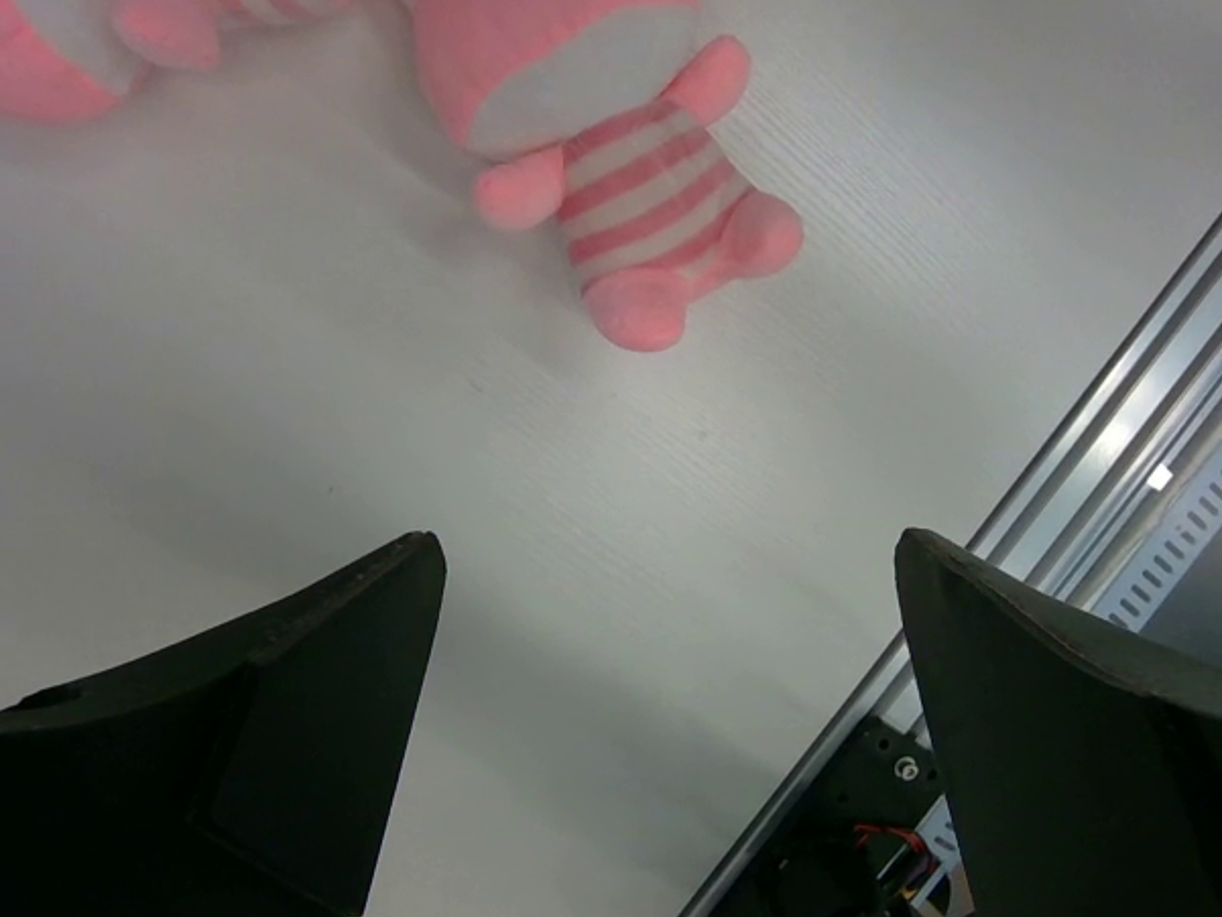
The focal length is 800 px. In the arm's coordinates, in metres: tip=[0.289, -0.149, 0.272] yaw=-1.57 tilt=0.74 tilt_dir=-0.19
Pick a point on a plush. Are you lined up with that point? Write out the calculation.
Plush: at (566, 74)
Spot straight below the gripper: (587, 414)
Gap right in the picture ≈ -0.010 m
Gap up in the picture ≈ 0.136 m
Picture right, in the arm's axes = (cos(yaw), sin(yaw)) = (cos(-1.57), sin(-1.57)) = (0.001, -1.000)
Picture up, in the arm's axes = (-sin(yaw), cos(yaw)) = (1.000, 0.001)
Move = gap right × picture right + gap up × picture up = -0.010 × (0.001, -1.000) + 0.136 × (1.000, 0.001) = (0.136, 0.010) m
Goal = tip + move = (0.289, -0.149) + (0.136, 0.010) = (0.425, -0.139) m
Distance to move = √(0.136² + 0.010²) = 0.136 m
Lined up (within 0.02 m)? 0.136 ≥ 0.02, so no
